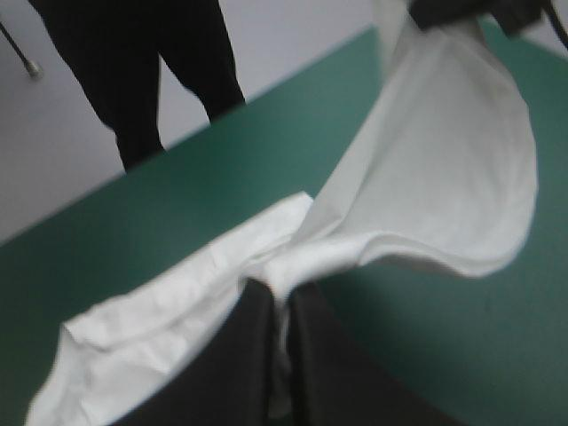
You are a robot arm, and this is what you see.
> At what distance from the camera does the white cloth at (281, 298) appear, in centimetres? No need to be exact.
Around 11 cm.
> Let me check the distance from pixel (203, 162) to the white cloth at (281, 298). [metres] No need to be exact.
Around 0.62 m.
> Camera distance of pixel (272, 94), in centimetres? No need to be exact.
Around 78 cm.
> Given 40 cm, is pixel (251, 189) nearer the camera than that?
No.
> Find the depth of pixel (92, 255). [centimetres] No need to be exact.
Around 64 cm.
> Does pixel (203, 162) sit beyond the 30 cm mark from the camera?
Yes.
